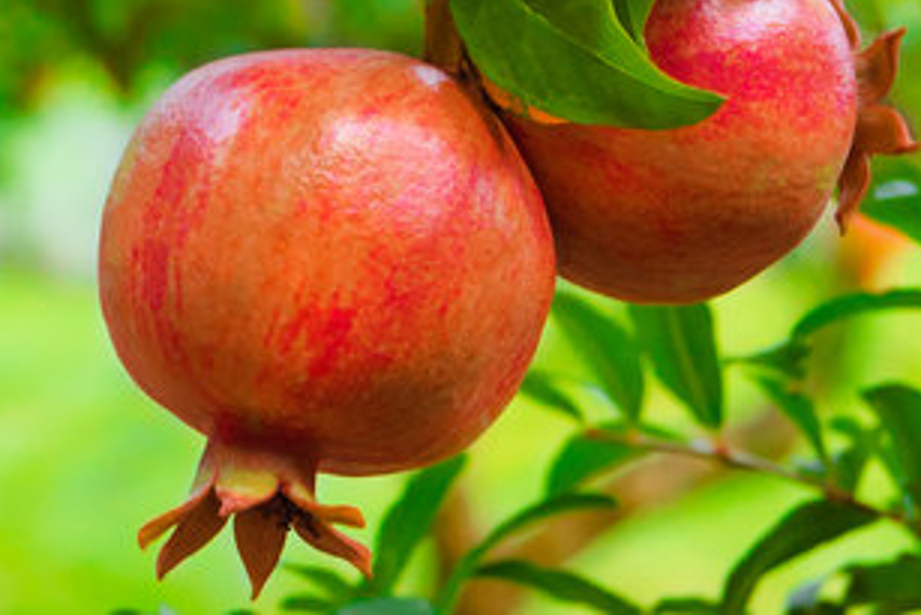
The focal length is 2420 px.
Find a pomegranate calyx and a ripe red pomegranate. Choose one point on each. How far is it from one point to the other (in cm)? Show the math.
Pomegranate calyx: pixel (871, 112), depth ≈ 48.8 cm
Ripe red pomegranate: pixel (322, 280), depth ≈ 42.0 cm
Difference across the image ≈ 11.7 cm
Depth difference = 48.8 - 42.0 = 6.8 cm
Distance = √(difference across the image² + depth difference²) = √(11.7² + 6.8²) = 13.5 cm
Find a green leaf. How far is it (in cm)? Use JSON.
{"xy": [556, 31], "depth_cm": 43.7}
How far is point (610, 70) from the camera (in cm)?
43.2
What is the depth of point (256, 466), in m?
0.43
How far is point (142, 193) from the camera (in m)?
0.44
